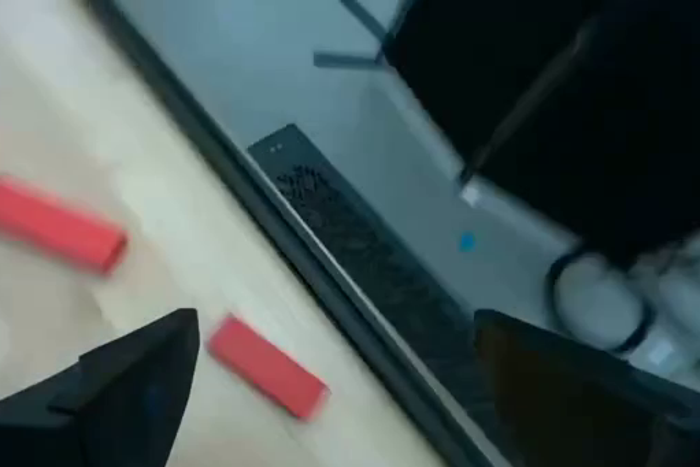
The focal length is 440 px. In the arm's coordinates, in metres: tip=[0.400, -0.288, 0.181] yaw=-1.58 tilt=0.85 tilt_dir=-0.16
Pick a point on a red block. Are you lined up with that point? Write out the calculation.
Red block: at (33, 217)
Where the gripper would land if lowered straight down: (267, 414)
Offset right in the picture ≈ -0.154 m
Offset up in the picture ≈ 0.110 m
Picture right, in the arm's axes = (cos(yaw), sin(yaw)) = (cos(-1.58), sin(-1.58)) = (-0.009, -1.000)
Picture up, in the arm's axes = (-sin(yaw), cos(yaw)) = (1.000, -0.009)
Move = offset right × picture right + offset up × picture up = -0.154 × (-0.009, -1.000) + 0.110 × (1.000, -0.009) = (0.111, 0.153) m
Target = tip + move = (0.400, -0.288) + (0.111, 0.153) = (0.511, -0.135) m
Length of the move = √(0.111² + 0.153²) = 0.189 m
Lined up (within 0.02 m)? 0.189 ≥ 0.02, so no
